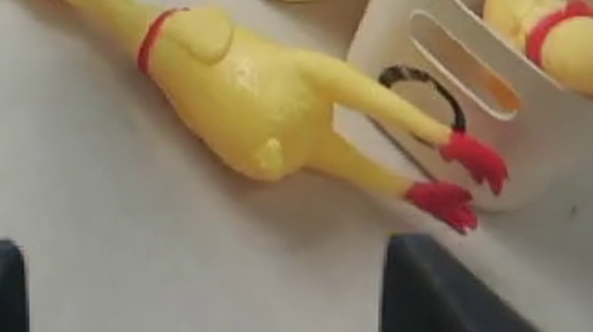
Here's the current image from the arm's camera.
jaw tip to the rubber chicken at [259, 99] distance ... 16 inches.
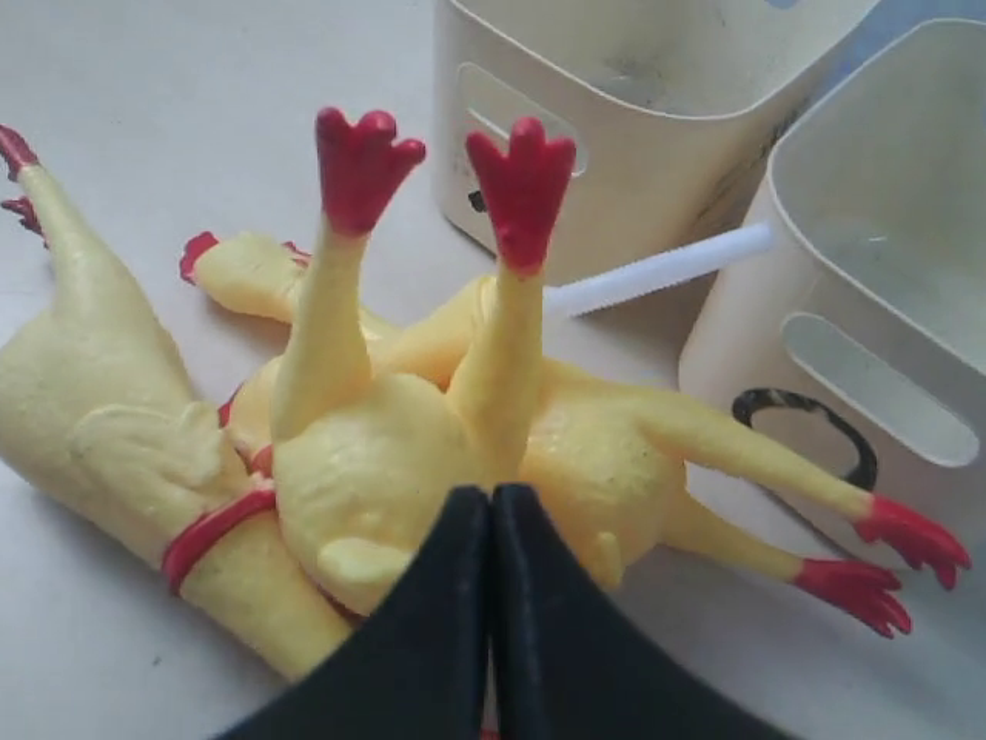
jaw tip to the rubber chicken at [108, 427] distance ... 8 inches.
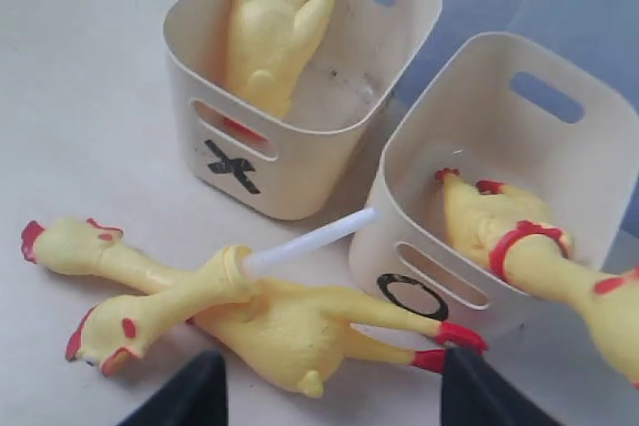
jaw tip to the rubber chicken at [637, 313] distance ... 8 inches.
